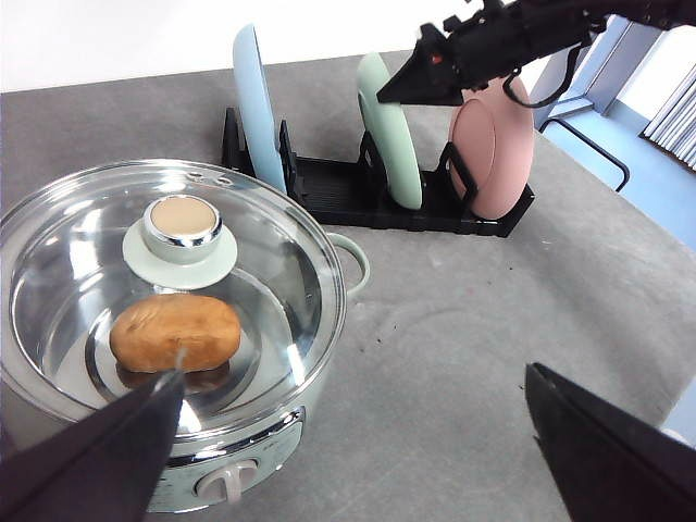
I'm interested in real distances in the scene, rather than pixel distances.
The spot at pixel (406, 412) and the spot at pixel (473, 96) sit about 416 millimetres from each other.
Looking through the camera, the spot at pixel (500, 173) is about 611 millimetres away.
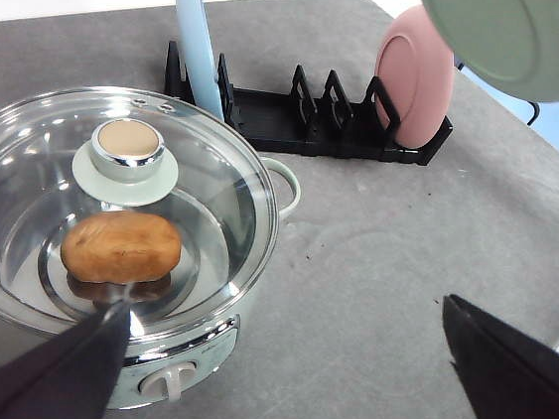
The spot at pixel (415, 167) and the spot at pixel (24, 36) sit about 612 millimetres from each other.
Looking through the camera, the spot at pixel (245, 280) is about 338 millimetres away.
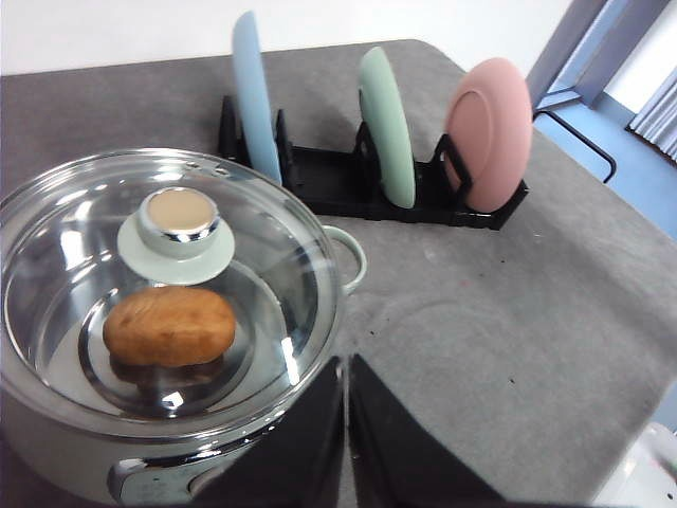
The spot at pixel (96, 142) and the spot at pixel (250, 302) sit about 313 millimetres from each other.
Looking through the camera, the spot at pixel (96, 142) is about 593 millimetres away.
